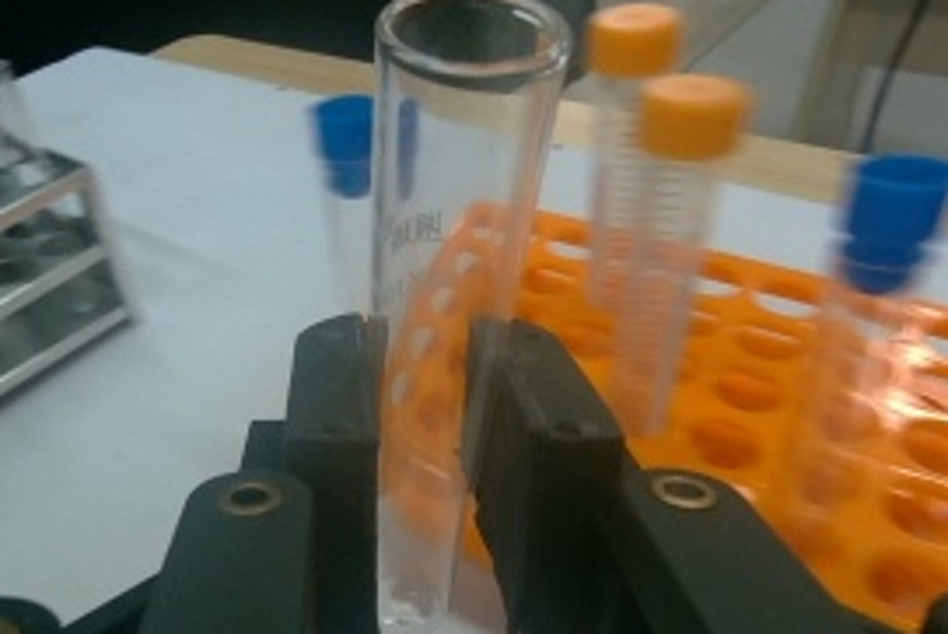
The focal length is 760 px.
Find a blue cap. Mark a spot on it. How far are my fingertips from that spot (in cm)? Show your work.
Where the fingertips would meet: at (426, 432), depth ≈ 11.2 cm
Blue cap: at (344, 113), depth ≈ 16.7 cm
Forward = object depth − fingertip depth = 16.7 − 11.2 = 5.5 cm
Right of the fingertips ≈ -1.4 cm
Down from the fingertips ≈ -6.7 cm
Total distance = √(forward² + right² + down²) = √(5.5² + (-1.4)² + (-6.7)²) = 8.8 cm
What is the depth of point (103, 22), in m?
0.926
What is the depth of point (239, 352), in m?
0.310
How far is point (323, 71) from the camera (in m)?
0.570
